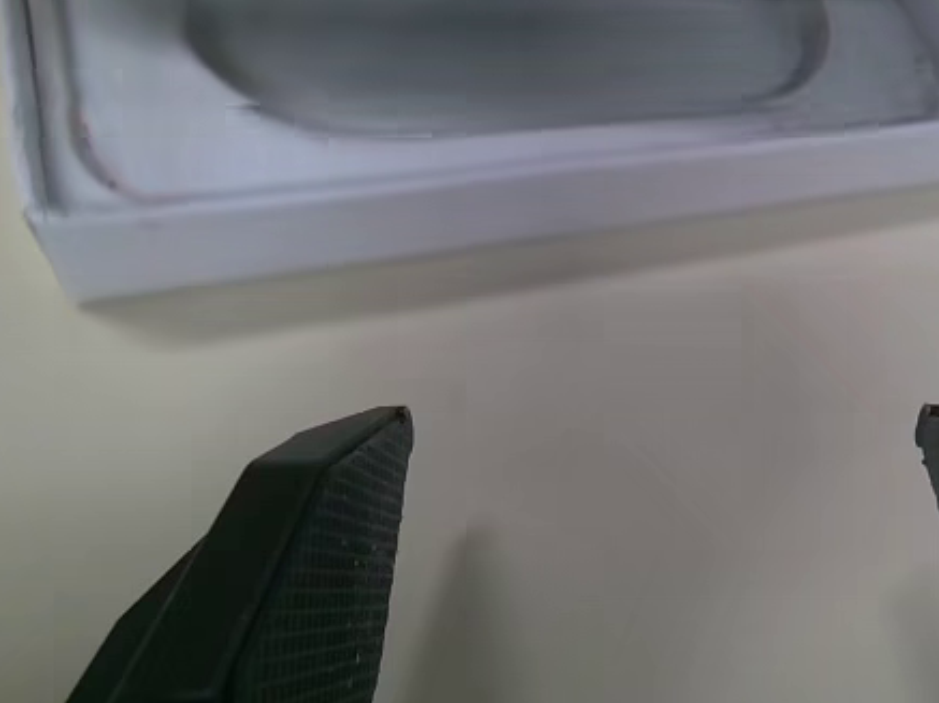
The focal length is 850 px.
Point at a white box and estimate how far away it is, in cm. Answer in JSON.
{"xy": [205, 142], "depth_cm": 13.9}
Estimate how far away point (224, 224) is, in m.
0.127
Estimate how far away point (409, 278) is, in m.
0.144
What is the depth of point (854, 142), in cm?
17.0
